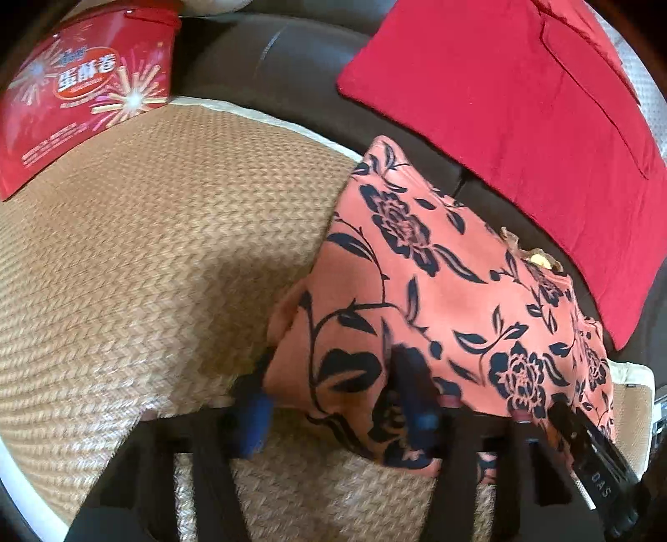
Operator: Could you check if pixel (216, 108) is closer to the camera than 20 cm?
Robot: Nope.
Operator: Could you check if pixel (168, 140) is closer to the camera than 10 cm?
Robot: Nope.
Operator: Could you check if pixel (207, 144) is closer to the camera than 40 cm?
Robot: Yep.
Operator: Could you check if pixel (127, 179) is closer to the camera than 31 cm?
Robot: Yep.
Operator: Could you check if pixel (460, 359) is closer to the camera than 37 cm?
Robot: Yep.
